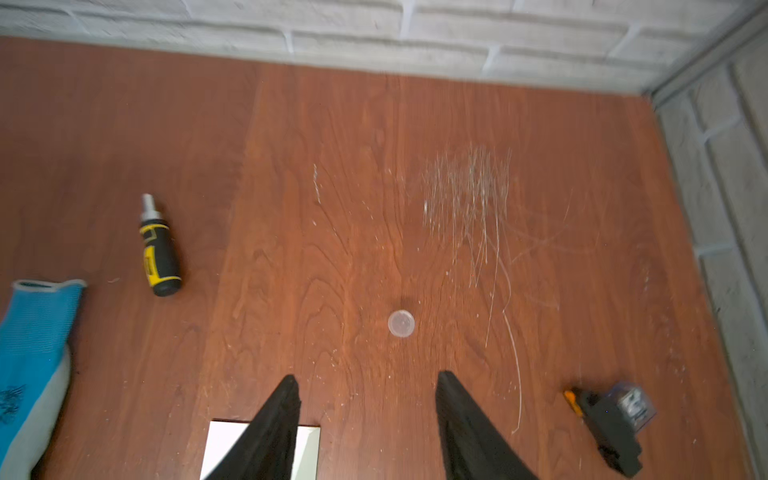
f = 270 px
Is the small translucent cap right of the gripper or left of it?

Easy: right.

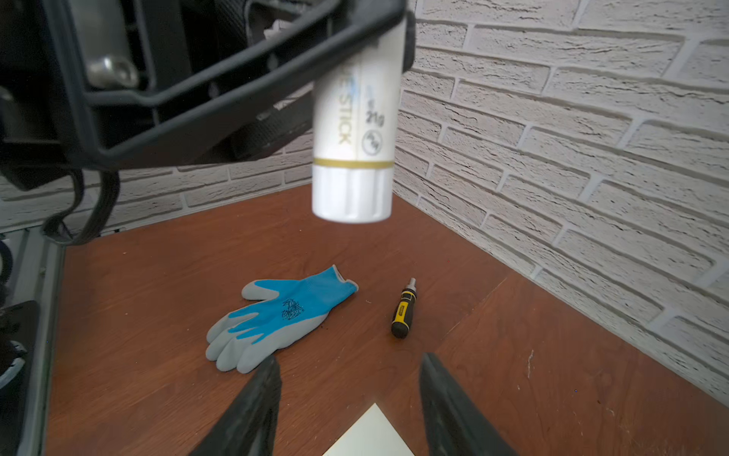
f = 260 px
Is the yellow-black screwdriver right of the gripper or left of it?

Easy: right.

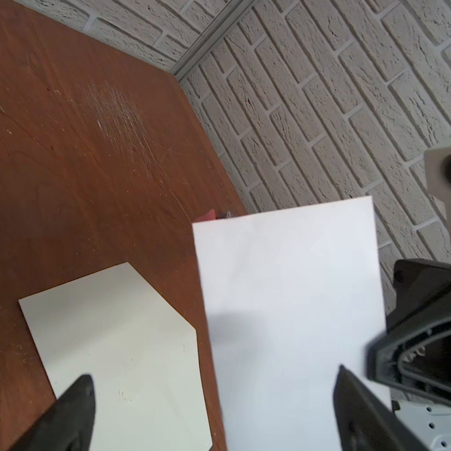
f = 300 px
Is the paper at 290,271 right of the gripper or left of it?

Easy: right.

